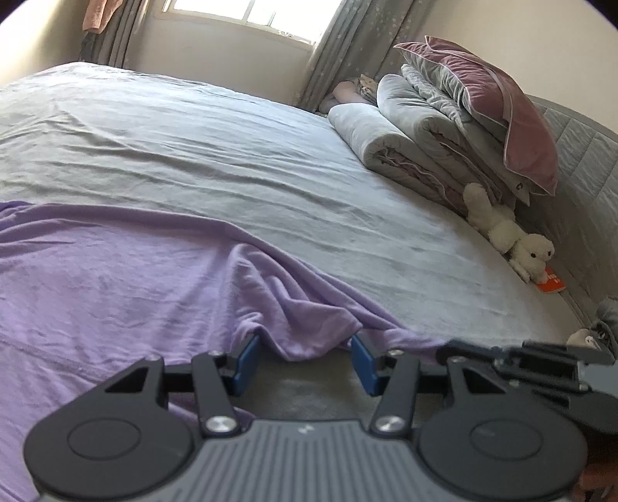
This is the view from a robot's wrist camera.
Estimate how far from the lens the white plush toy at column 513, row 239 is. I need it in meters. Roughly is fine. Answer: about 0.59 metres
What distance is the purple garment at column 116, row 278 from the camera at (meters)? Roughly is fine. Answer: about 0.17 metres
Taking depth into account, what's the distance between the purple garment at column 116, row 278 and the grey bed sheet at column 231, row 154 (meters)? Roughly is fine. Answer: about 0.32 metres
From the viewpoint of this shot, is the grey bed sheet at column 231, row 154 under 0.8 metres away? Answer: yes
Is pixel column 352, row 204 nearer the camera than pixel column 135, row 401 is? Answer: no
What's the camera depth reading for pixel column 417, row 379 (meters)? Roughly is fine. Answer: about 0.08 metres
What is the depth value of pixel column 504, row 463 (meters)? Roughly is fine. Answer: about 0.04 metres
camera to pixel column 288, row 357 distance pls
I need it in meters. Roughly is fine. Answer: about 0.17 metres
